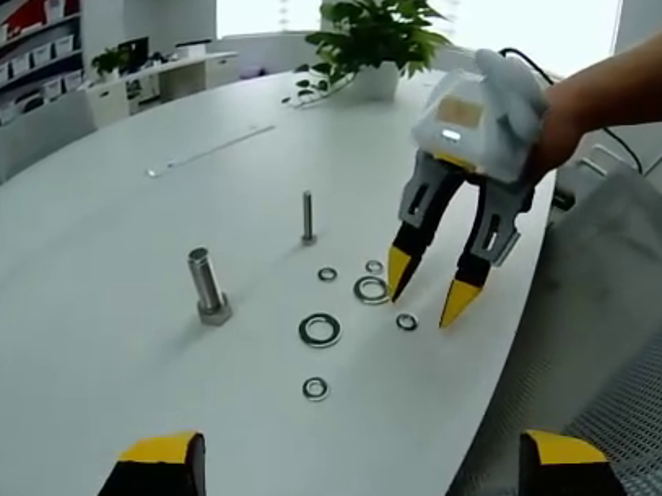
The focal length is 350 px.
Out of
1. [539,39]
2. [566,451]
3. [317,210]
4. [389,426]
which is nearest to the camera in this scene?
[566,451]

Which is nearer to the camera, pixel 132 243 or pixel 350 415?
pixel 350 415

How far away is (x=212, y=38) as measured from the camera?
3.42 meters

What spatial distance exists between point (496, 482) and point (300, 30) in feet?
12.60

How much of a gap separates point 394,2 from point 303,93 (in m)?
0.40

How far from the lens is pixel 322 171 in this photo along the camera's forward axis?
21.04 inches

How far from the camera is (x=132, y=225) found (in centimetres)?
41.3

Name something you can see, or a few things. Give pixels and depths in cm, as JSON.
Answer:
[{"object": "washers", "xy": [370, 290], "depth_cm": 32.0}]

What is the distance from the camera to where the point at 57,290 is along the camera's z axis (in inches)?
12.21

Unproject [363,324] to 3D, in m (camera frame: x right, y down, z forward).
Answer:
(0.028, 0.065, 0.286)

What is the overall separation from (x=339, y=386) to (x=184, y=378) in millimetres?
121

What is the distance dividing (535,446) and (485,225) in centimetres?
17.5

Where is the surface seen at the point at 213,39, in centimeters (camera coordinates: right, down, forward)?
(-141.7, -253.1, 343.2)

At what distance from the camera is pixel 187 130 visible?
2.385 ft

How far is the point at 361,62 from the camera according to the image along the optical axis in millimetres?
900

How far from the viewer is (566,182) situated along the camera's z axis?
1.34m

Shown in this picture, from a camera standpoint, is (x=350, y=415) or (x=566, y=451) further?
(x=350, y=415)

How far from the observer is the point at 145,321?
281mm
